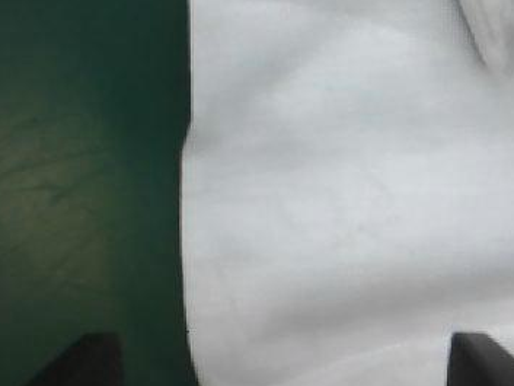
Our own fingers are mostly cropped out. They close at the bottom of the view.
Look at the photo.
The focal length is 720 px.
<question>Q: in the end effector's frame, how should the end effector translate to align with the T-shirt near [406, 245] (centimeters)?</question>
<answer>2.6 cm to the right / 0.5 cm up.</answer>
<question>How far does the TCP still need to travel forward to reach the level of the T-shirt near [406, 245] (centimeters)?</question>
<answer>Roughly 4.4 cm.</answer>
